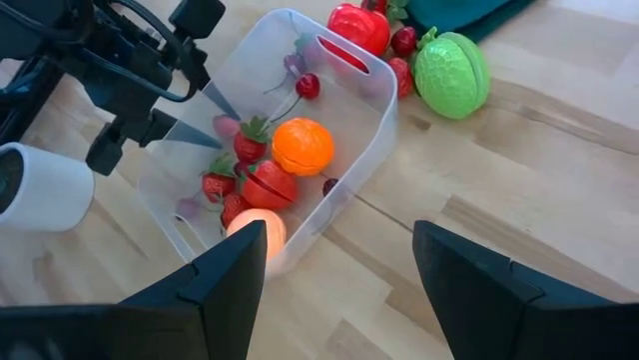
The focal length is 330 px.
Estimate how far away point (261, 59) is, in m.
0.285
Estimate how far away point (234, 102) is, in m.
0.295
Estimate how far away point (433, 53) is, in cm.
24.6
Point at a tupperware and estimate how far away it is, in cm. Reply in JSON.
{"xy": [359, 131], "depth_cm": 29.6}
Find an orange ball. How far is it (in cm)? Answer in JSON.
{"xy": [302, 146], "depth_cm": 25.9}
